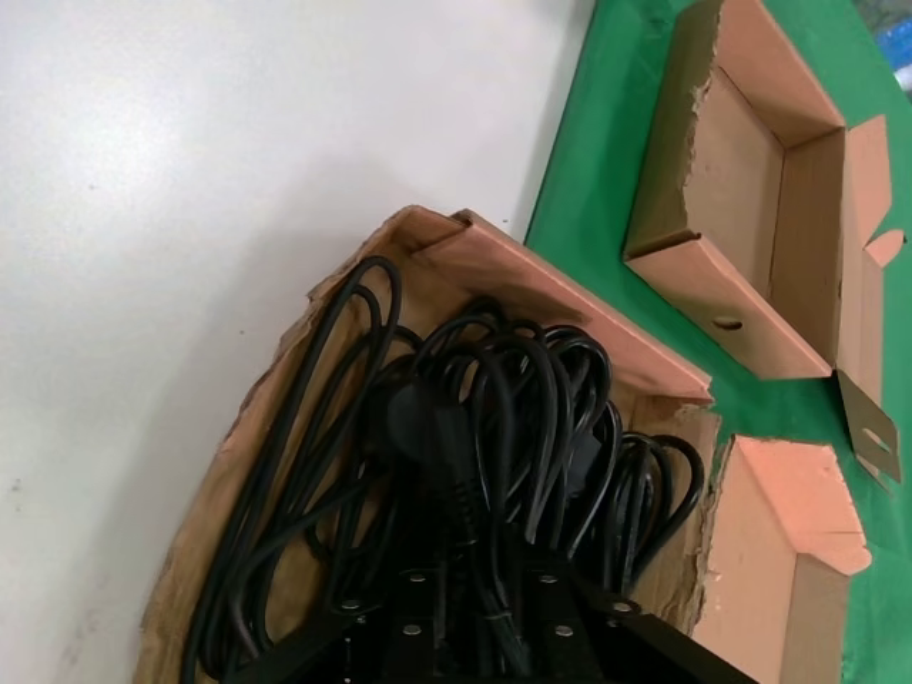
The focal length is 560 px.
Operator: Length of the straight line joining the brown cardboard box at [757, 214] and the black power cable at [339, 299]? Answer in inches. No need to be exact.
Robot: roughly 16 inches
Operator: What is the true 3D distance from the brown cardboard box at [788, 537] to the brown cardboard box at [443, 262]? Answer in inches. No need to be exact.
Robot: Estimated: 13 inches.
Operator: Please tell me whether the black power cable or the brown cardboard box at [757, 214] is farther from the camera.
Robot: That's the brown cardboard box.
